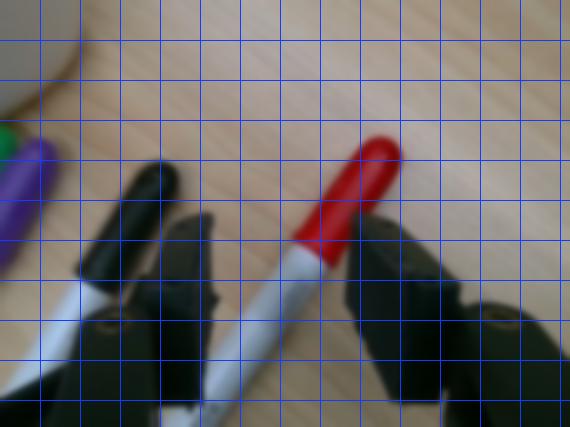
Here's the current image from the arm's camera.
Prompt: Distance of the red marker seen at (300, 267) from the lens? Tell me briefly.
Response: Estimated at 5.5 inches.

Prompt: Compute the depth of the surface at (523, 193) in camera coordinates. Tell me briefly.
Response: Close to 6.3 inches.

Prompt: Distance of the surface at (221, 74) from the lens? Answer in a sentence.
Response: It's 6.3 inches away.

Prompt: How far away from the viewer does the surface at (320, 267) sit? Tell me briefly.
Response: 5.6 inches from the camera.

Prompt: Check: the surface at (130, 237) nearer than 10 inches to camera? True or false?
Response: true

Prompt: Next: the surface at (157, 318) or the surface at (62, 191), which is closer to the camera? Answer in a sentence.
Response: The surface at (157, 318) is nearer the lens.

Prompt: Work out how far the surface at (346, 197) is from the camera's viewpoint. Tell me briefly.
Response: Estimated at 5.7 inches.

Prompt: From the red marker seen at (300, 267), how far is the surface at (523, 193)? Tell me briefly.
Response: ~3.3 inches

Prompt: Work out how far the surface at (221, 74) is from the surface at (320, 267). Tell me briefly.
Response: About 3.2 inches apart.

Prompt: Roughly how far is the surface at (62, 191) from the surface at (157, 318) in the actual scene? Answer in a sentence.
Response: That's roughly 4.1 inches.

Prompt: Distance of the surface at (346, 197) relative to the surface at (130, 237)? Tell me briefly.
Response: Approximately 2.9 inches.

